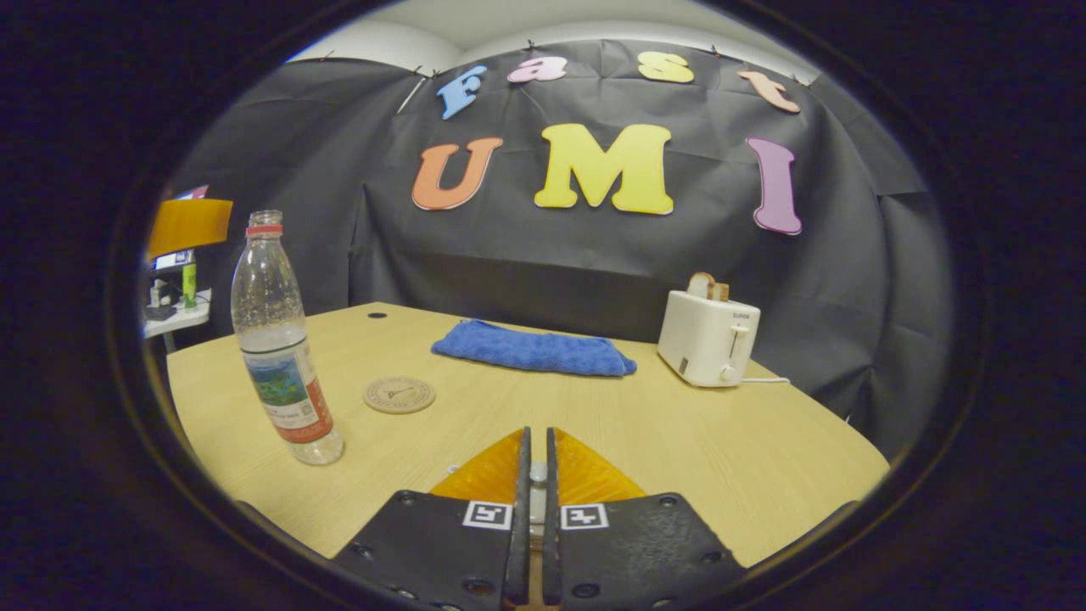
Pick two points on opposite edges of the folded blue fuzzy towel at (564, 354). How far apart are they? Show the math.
Real span ≈ 34.9 cm
Endpoints: (445, 336), (635, 365)
Span in pixels = √((635 - 445)² + (365 - 336)²) = 192 px
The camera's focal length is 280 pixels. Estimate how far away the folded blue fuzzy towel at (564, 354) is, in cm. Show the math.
Distance = focal length · real span / span in pixels = 280 · 34.9 / 192 = 50.9 cm
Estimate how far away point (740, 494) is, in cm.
16.1
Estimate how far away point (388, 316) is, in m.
0.67
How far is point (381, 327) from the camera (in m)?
0.57
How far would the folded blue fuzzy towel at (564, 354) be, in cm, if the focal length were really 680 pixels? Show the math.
Distance = focal length · real span / span in pixels = 680 · 34.9 / 192 = 123.6 cm
